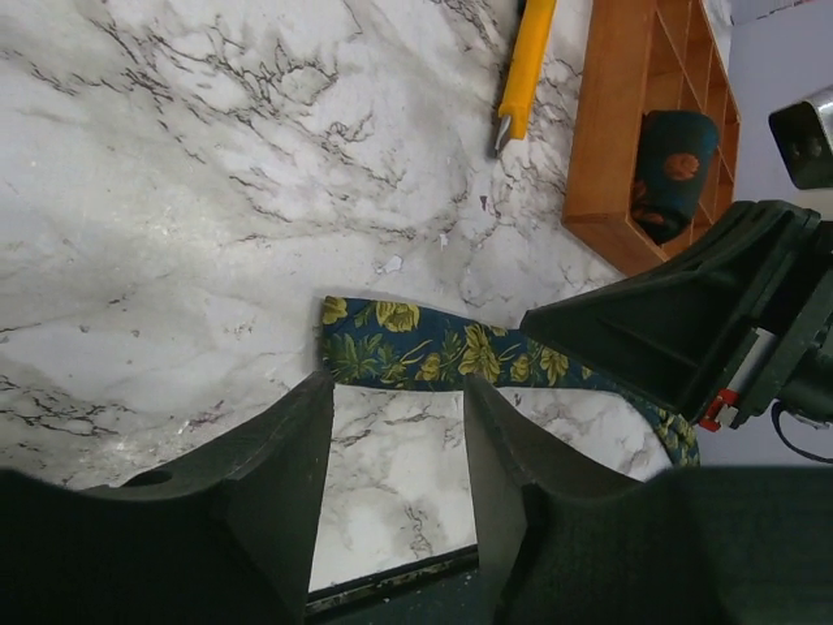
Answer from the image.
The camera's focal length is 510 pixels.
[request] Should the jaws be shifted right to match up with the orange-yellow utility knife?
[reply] Yes
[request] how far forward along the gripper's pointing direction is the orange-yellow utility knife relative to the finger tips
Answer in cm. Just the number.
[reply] 23.8
